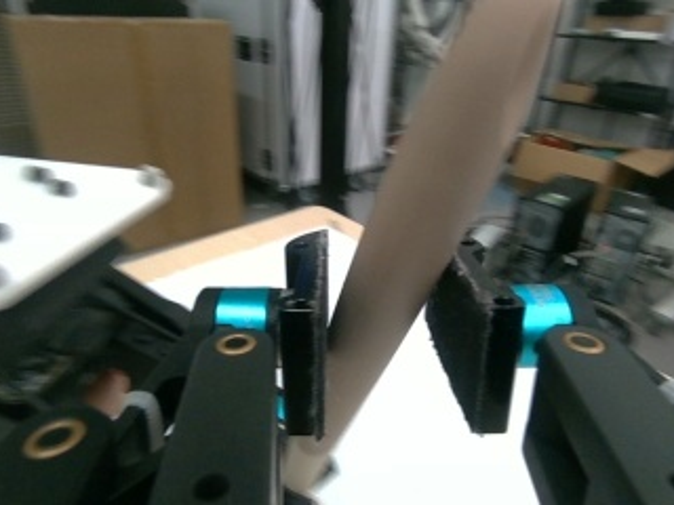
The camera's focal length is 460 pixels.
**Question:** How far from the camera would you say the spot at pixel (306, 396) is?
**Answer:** approx. 0.08 m

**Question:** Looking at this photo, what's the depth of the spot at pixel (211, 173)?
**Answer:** approx. 2.01 m

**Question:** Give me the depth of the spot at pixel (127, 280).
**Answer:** approx. 0.17 m

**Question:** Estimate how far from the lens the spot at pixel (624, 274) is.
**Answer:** approx. 1.62 m

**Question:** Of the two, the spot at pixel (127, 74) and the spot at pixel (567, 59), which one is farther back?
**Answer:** the spot at pixel (567, 59)

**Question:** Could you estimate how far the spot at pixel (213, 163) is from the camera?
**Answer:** approx. 1.99 m

